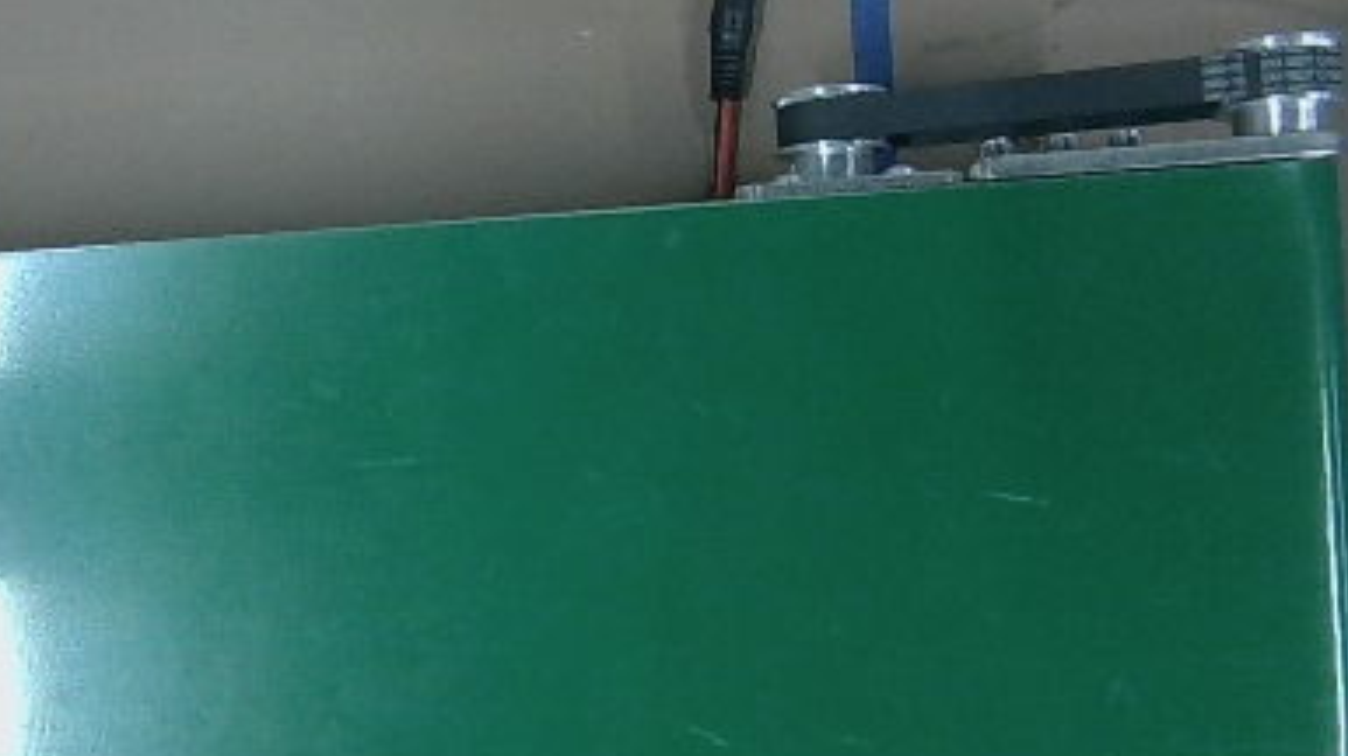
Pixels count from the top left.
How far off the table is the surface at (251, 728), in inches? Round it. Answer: roughly 3in
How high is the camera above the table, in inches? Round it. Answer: roughly 17in
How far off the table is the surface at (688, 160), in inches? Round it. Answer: roughly 0in
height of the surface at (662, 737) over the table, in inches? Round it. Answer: roughly 3in
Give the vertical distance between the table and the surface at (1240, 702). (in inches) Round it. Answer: roughly 3in
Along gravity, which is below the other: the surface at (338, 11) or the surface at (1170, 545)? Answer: the surface at (338, 11)
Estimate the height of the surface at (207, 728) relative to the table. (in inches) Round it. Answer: roughly 3in
